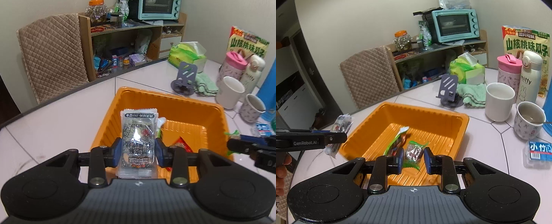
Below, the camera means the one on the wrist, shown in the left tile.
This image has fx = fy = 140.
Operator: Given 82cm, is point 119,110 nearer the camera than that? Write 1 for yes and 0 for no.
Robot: 1
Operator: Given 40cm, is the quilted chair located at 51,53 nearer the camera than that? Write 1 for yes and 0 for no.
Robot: 0
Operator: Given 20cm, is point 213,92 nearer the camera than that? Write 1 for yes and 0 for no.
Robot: 0
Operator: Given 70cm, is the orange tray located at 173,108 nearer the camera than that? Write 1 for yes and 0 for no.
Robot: 1
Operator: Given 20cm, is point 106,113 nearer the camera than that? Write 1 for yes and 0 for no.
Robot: 0
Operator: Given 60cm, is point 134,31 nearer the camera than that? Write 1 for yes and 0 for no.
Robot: 0
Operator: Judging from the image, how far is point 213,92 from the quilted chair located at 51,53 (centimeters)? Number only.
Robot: 96.1
